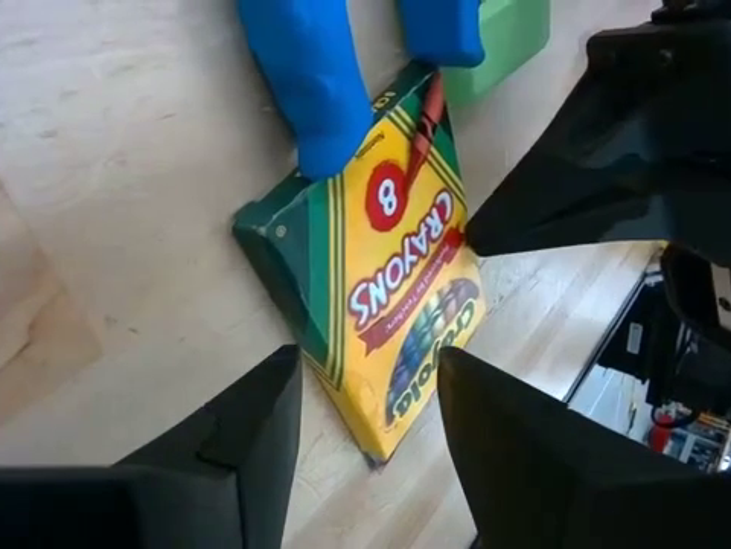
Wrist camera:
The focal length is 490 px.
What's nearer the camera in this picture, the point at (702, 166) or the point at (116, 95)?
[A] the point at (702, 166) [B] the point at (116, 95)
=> B
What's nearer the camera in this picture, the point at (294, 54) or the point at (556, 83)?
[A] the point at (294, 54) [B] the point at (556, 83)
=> A
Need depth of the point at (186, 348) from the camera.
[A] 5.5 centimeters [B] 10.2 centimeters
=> B
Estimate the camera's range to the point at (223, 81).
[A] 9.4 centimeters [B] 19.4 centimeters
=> A
